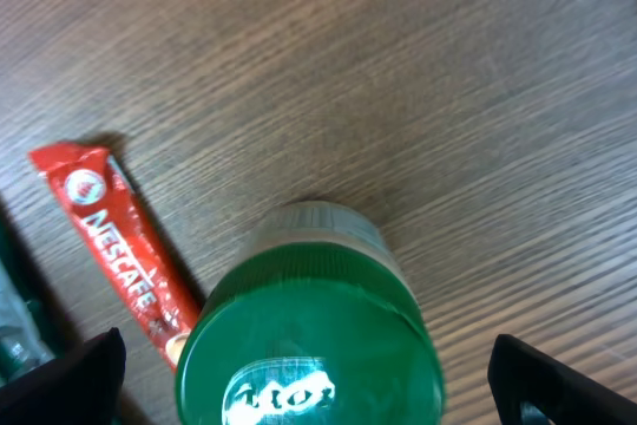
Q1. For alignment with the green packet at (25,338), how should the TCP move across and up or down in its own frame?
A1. 127 mm left, 52 mm down

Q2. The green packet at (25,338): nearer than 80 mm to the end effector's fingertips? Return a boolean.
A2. False

